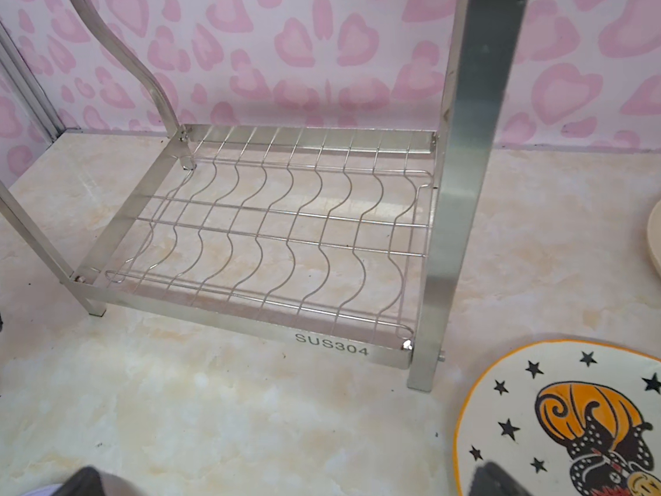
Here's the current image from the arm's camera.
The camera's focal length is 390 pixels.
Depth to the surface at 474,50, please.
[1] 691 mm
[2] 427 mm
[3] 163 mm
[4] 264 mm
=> 3
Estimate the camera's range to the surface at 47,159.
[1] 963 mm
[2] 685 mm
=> 2
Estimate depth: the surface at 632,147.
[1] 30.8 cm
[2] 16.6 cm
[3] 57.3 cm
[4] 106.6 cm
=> 3
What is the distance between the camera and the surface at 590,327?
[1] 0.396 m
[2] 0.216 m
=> 1
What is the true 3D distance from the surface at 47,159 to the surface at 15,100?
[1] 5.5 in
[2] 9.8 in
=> 1
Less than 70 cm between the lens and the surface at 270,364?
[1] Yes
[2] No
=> 1
